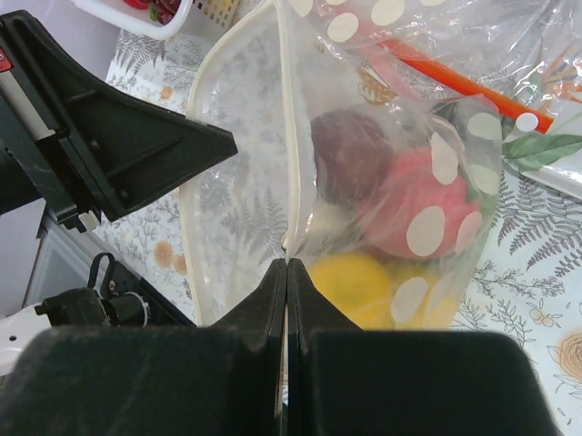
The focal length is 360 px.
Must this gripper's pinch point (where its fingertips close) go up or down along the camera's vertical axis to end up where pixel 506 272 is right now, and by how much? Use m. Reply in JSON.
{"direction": "down", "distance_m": 0.027}

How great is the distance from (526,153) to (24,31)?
35.7cm

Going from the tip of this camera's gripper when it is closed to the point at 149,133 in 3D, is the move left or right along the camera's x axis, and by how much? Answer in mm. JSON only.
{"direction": "left", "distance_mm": 76}

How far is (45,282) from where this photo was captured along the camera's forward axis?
697 mm

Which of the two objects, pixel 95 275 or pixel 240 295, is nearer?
pixel 240 295

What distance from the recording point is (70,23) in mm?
553

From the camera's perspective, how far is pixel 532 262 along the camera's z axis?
312 mm

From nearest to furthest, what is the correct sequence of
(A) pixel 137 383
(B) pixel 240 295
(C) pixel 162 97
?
(A) pixel 137 383 → (B) pixel 240 295 → (C) pixel 162 97

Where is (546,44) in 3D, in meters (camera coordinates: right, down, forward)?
(0.214, -0.148, 0.296)

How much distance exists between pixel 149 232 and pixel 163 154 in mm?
377

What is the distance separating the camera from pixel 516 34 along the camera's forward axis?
0.960 ft

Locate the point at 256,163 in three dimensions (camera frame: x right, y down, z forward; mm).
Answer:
(-43, -74, 450)

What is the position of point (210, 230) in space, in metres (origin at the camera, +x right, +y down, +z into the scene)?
(-0.110, 0.011, 0.488)

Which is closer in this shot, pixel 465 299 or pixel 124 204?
pixel 124 204

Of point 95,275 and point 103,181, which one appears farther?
point 95,275

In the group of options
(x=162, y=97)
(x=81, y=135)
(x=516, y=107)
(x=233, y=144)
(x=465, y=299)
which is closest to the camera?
(x=81, y=135)

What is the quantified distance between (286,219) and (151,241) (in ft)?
0.786

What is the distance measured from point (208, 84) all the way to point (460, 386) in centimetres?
20.4

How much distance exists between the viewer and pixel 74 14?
0.549m

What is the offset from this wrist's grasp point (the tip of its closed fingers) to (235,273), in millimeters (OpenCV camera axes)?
(-71, 49, 318)

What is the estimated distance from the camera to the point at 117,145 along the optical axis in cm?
18.7

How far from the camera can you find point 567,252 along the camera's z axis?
0.300 meters

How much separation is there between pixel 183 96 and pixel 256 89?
0.128 metres

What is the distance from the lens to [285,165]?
1.415ft

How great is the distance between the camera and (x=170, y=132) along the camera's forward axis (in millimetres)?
202

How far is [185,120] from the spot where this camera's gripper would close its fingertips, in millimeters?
112

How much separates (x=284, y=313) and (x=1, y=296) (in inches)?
33.07
